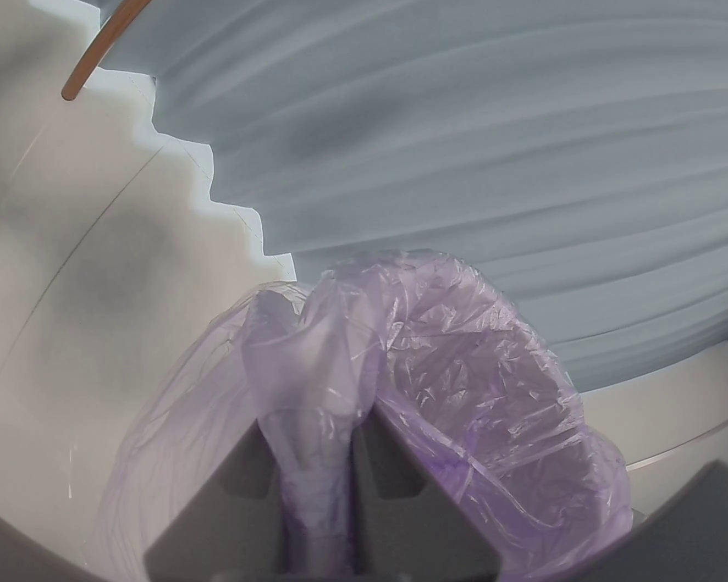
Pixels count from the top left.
Using depth, how far is the spot at pixel 275,142 from the spot at pixel 177,86?
Roughly 8.3 inches.
Using depth, how far is the spot at pixel 301,106 from the spot at pixel 429,306?
Roughly 18.7 inches.
Using depth, how far is the spot at pixel 99,293 from the spot at pixel 362,171?
Roughly 20.8 inches.
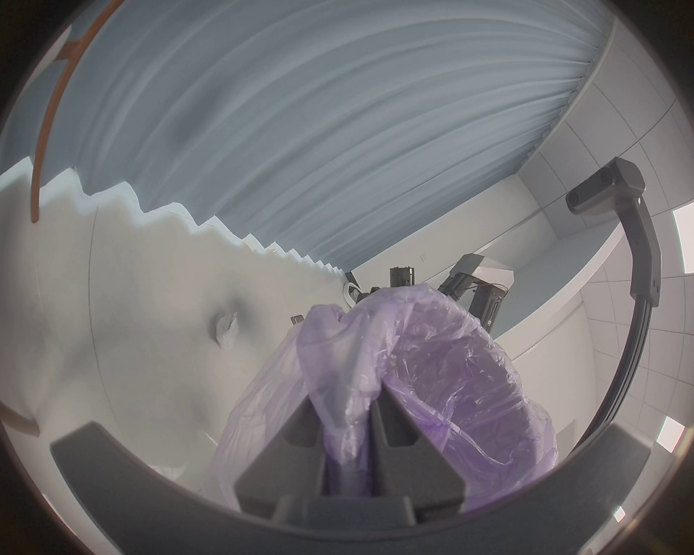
Using depth, how far is the spot at pixel 330,105 from the spot at pixel 425,305?
Roughly 24.5 inches.
Using depth, how far is the spot at pixel 311,271 from the spot at pixel 258,364?
Roughly 36.7 inches.
Using depth, how far is the spot at pixel 489,228 from the spot at pixel 444,264?
Roughly 30.9 inches.
